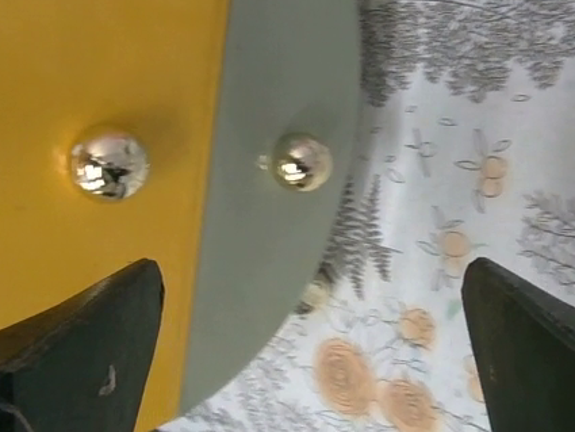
Q1. For this image, determine the depth of the surface at (48, 7). Measure in centimeters. Spell it out.
A1. Fifteen centimetres.

Q2. What distance is the surface at (29, 61) from the camera at in centimeters? Spell it out.
A2. Fifteen centimetres.

Q3. What's the camera's distance to the surface at (399, 25) in centimeters? Spell it out.
A3. Twenty-five centimetres.

Q4. The surface at (180, 174) closer than 10 centimetres to the lens? Yes or no?
A4. No.

Q5. how far is it the surface at (180, 174) to the surface at (48, 7)
Measure in centimeters. Spell it out.
A5. Six centimetres.

Q6. How far away does the surface at (122, 398) sit from the point where this was shot in centimeters? Spell it out.
A6. Twelve centimetres.

